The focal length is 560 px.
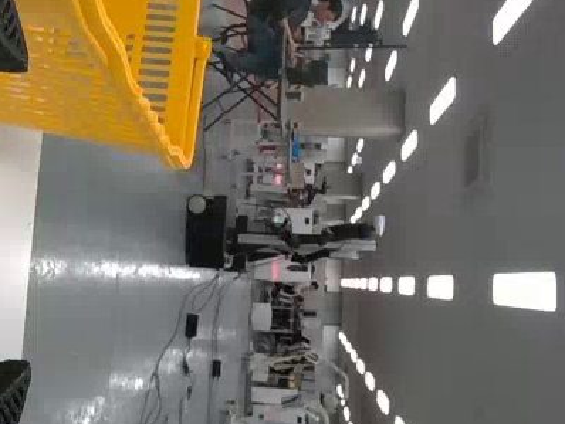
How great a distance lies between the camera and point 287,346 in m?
8.018

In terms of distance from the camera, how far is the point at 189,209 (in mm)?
4468

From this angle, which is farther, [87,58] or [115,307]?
[115,307]

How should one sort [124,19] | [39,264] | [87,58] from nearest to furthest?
1. [87,58]
2. [124,19]
3. [39,264]

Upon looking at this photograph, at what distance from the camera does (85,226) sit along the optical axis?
2.506 m

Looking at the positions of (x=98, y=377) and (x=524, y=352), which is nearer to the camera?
(x=98, y=377)

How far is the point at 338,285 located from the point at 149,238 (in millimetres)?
5028

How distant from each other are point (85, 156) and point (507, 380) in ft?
12.331

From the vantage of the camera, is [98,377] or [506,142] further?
[506,142]

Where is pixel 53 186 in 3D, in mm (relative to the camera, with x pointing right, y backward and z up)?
(-906, -2166, 101)

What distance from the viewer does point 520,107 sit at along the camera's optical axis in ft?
15.030

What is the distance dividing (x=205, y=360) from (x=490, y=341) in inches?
105.54

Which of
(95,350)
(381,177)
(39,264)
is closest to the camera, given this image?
(39,264)

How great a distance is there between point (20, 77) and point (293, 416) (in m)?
7.609

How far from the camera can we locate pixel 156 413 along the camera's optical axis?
381.3 cm

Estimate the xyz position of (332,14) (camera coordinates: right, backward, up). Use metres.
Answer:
(0.447, -5.037, 1.772)

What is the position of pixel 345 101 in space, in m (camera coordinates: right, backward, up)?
(0.792, -7.139, 1.404)

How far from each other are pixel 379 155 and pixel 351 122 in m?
0.736

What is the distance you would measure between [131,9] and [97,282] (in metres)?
2.328

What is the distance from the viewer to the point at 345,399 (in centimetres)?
814.0

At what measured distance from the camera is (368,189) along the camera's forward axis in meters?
7.640

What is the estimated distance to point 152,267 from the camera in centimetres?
359.9

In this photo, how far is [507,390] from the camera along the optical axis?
4547 millimetres
